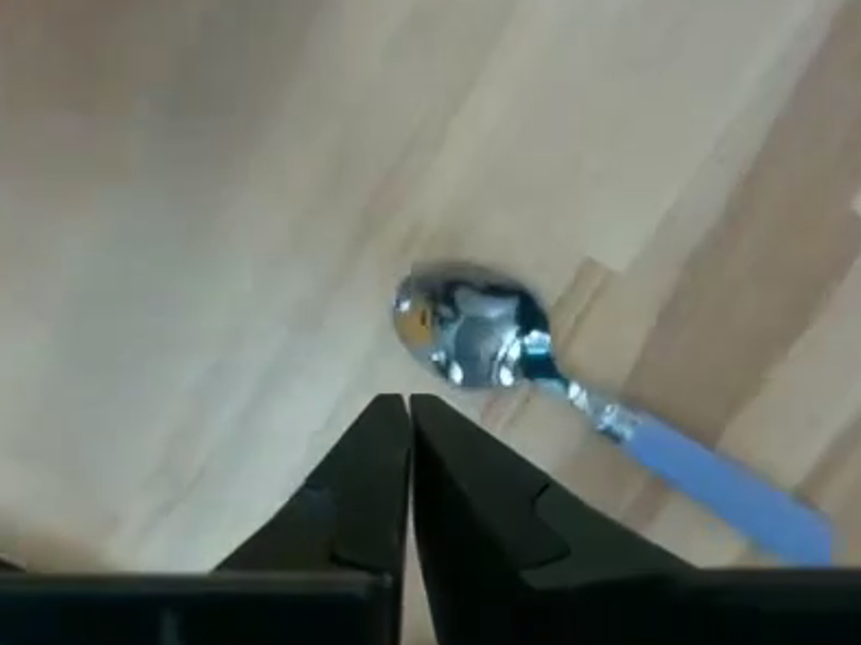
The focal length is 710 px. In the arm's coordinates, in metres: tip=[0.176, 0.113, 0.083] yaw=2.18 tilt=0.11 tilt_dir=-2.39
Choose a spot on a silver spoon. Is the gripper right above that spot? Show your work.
Silver spoon: pixel (468, 318)
Spot straight below the gripper: (388, 295)
Offset right in the picture ~ 0.022 m
Offset up in the picture ~ -0.004 m
Picture right, in the arm's axes = (cos(yaw), sin(yaw)) = (cos(2.18), sin(2.18)) = (-0.572, 0.820)
Picture up, in the arm's axes = (-sin(yaw), cos(yaw)) = (-0.820, -0.572)
Move = offset right * picture right + offset up * picture up = 0.022 * (-0.572, 0.820) + (-0.004) * (-0.820, -0.572) = (-0.009, 0.020) m
Target = tip + move = (0.176, 0.113) + (-0.009, 0.020) = (0.167, 0.133) m
Distance to move = sqrt((-0.009)**2 + 0.020**2) = 0.022 m
Lined up (within 0.02 m)? 0.022 >= 0.02, so no
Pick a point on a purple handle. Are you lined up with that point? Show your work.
Purple handle: pixel (757, 508)
Spot straight below the gripper: (388, 295)
Offset right in the picture ~ 0.116 m
Offset up in the picture ~ -0.068 m
Picture right, in the arm's axes = (cos(yaw), sin(yaw)) = (cos(2.18), sin(2.18)) = (-0.572, 0.820)
Picture up, in the arm's axes = (-sin(yaw), cos(yaw)) = (-0.820, -0.572)
Move = offset right * picture right + offset up * picture up = 0.116 * (-0.572, 0.820) + (-0.068) * (-0.820, -0.572) = (-0.011, 0.134) m
Target = tip + move = (0.176, 0.113) + (-0.011, 0.134) = (0.165, 0.247) m
Distance to move = sqrt((-0.011)**2 + 0.134**2) = 0.134 m
Lined up (within 0.02 m)? 0.134 >= 0.02, so no
